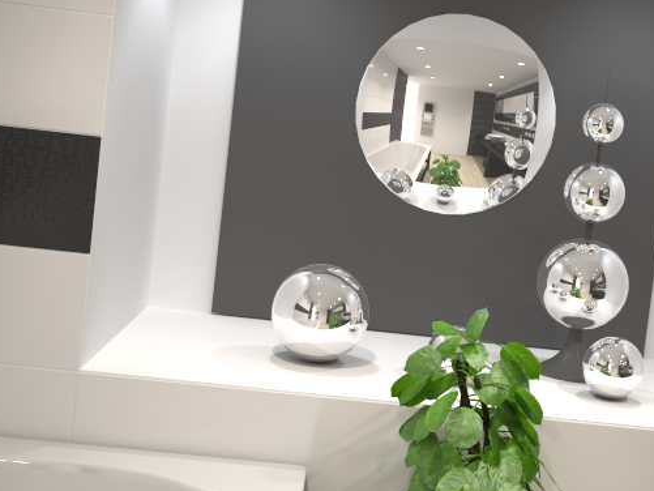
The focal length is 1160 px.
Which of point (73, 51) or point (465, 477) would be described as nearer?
point (465, 477)

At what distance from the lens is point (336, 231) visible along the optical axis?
11.8ft

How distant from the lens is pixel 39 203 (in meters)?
2.78

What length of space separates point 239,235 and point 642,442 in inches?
55.5

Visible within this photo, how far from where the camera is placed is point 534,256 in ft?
11.7

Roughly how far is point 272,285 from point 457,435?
130 centimetres

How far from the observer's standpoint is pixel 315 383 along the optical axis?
291 centimetres

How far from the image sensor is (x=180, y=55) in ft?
11.7

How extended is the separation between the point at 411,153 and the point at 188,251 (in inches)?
29.7

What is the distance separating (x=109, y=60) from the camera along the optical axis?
8.97 feet

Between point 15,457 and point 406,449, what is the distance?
0.90 metres

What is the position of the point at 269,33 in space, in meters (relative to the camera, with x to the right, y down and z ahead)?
(-0.17, -0.64, 3.52)

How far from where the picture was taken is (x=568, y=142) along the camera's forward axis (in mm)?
3527

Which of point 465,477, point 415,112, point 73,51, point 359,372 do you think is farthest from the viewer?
point 415,112

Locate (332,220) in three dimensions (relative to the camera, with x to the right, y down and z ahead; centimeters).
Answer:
(2, -8, 359)

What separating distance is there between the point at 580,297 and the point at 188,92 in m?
1.34

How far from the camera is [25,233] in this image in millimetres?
2790

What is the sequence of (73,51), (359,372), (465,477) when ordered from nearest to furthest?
(465,477) < (73,51) < (359,372)

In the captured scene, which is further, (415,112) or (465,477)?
(415,112)

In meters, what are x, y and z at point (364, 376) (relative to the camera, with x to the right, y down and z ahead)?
(0.10, 0.34, 3.03)

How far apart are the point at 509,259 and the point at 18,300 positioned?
1502 millimetres

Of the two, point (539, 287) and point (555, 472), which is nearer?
point (555, 472)

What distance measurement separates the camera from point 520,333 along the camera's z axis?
361 cm
